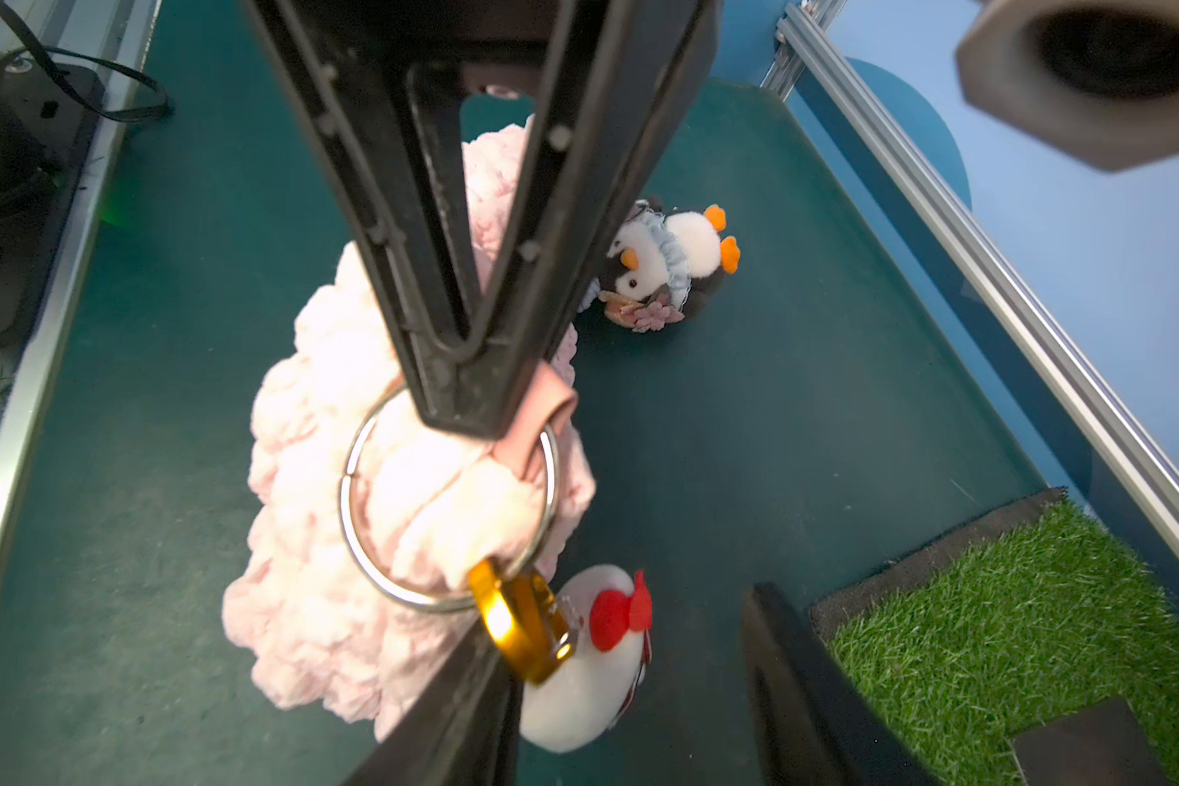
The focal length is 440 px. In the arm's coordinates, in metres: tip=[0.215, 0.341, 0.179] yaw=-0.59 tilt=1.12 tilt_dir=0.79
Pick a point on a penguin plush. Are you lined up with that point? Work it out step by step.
Penguin plush: at (671, 257)
Spot straight below the gripper: (506, 674)
Error right in the image ~ 0.073 m
Error up in the image ~ 0.241 m
Image right, in the arm's axes = (cos(yaw), sin(yaw)) = (cos(-0.59), sin(-0.59)) = (0.831, -0.556)
Image up, in the arm's axes = (-sin(yaw), cos(yaw)) = (0.556, 0.831)
Move = error right * image right + error up * image up = 0.073 * (0.831, -0.556) + 0.241 * (0.556, 0.831) = (0.195, 0.160) m
New position = tip + move = (0.215, 0.341) + (0.195, 0.160) = (0.410, 0.501) m
Distance to move = sqrt(0.195**2 + 0.160**2) = 0.252 m
Lined up (within 0.02 m)? 0.252 >= 0.02, so no
